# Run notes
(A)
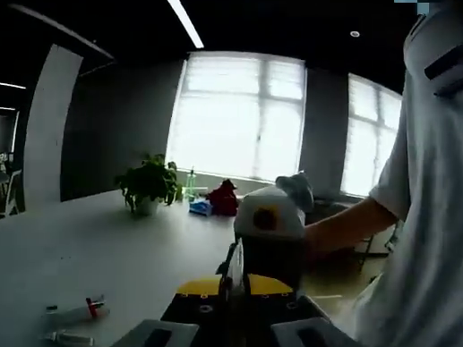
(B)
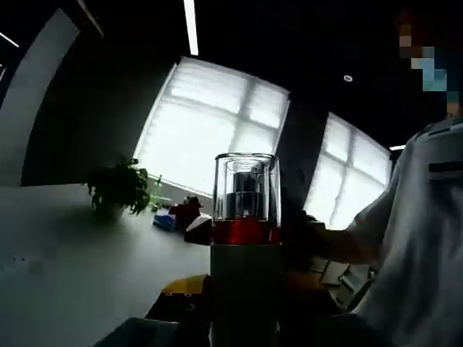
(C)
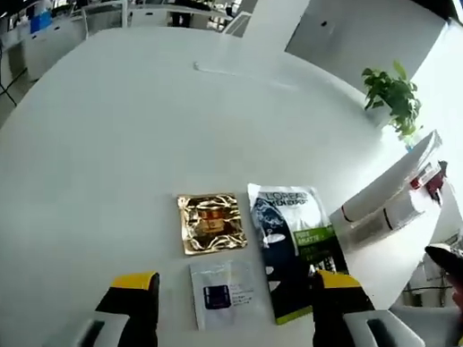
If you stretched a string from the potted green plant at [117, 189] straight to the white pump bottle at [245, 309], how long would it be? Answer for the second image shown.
My estimate is 0.92 meters.
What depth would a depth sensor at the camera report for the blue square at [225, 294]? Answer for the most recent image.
Roughly 0.15 meters.
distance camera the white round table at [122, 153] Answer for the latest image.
I'd say 0.20 meters.
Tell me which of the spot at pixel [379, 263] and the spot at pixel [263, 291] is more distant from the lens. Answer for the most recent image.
Looks like the spot at pixel [379, 263].
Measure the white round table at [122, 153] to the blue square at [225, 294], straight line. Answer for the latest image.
My estimate is 0.20 meters.
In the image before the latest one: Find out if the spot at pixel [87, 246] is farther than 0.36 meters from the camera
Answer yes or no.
Yes.
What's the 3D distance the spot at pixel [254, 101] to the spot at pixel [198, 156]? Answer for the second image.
About 1.12 meters apart.
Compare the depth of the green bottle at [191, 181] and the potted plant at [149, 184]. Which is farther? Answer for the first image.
The green bottle lies farther out.
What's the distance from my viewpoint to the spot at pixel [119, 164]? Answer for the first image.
Approximately 2.56 meters.
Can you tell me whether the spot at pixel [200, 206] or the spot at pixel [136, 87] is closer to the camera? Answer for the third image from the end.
That's the spot at pixel [200, 206].
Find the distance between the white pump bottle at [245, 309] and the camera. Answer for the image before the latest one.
The depth is 0.09 meters.
